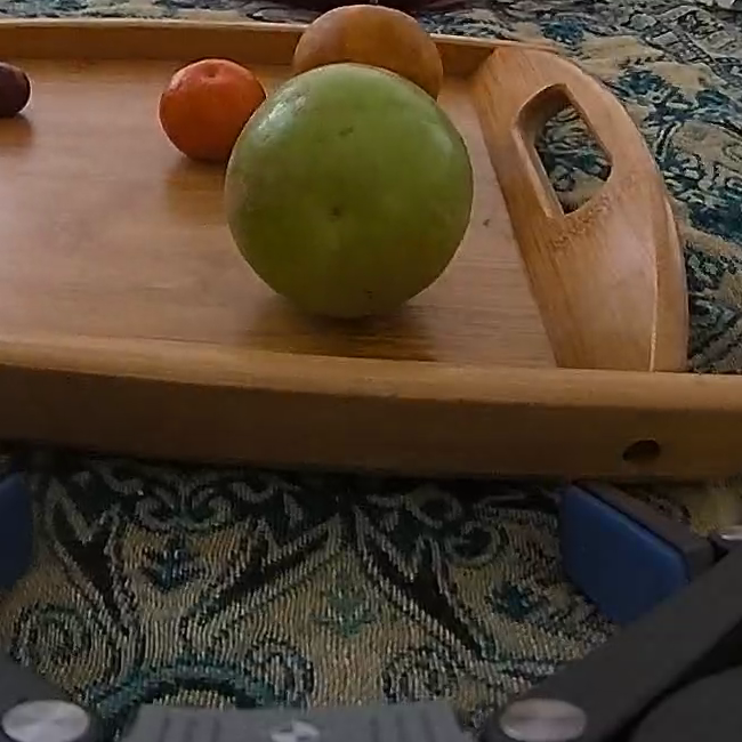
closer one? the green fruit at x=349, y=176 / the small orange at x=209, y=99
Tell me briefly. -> The green fruit, I think.
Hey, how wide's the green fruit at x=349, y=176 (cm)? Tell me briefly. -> That'd be about 5.4 cm.
